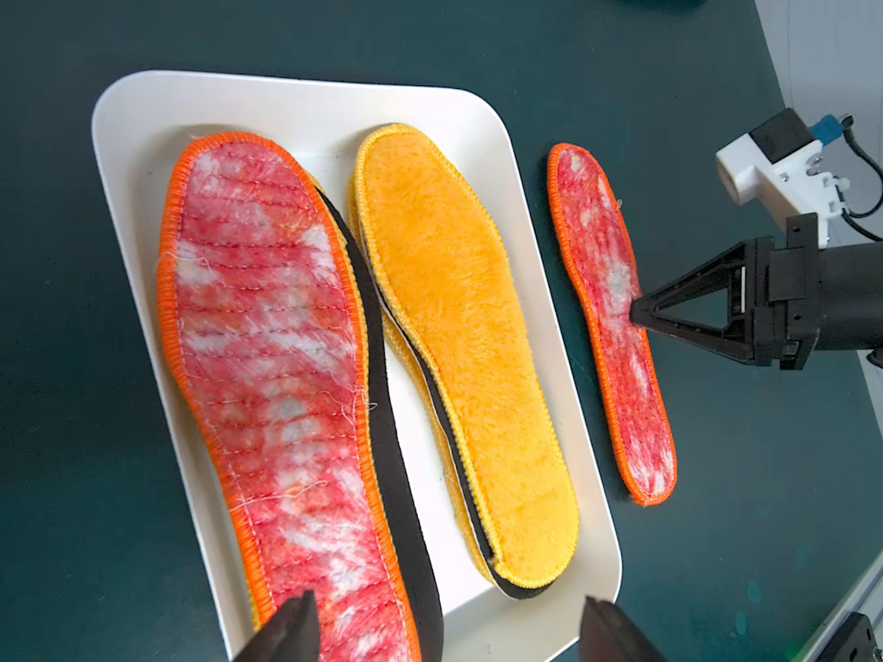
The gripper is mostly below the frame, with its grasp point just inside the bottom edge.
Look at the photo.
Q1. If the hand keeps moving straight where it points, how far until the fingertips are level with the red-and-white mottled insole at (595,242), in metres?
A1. Approx. 0.24 metres

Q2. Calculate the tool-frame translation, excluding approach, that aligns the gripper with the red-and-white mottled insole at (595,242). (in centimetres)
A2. Right by 10 centimetres and up by 3 centimetres

